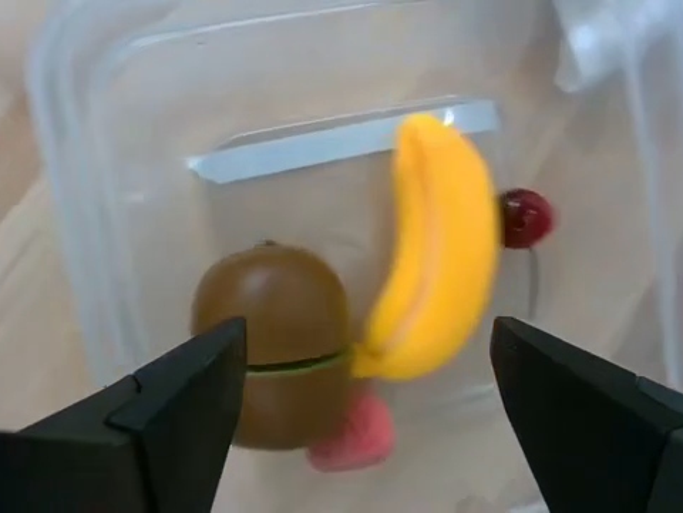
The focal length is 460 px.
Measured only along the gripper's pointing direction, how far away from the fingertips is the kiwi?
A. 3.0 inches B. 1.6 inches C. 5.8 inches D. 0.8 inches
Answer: D. 0.8 inches
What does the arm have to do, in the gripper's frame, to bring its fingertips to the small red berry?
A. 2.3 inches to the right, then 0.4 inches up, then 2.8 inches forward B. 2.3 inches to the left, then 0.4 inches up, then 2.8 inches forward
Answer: A. 2.3 inches to the right, then 0.4 inches up, then 2.8 inches forward
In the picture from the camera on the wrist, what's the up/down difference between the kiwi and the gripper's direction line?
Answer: 0.5 inches down
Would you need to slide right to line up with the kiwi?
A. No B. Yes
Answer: A. No
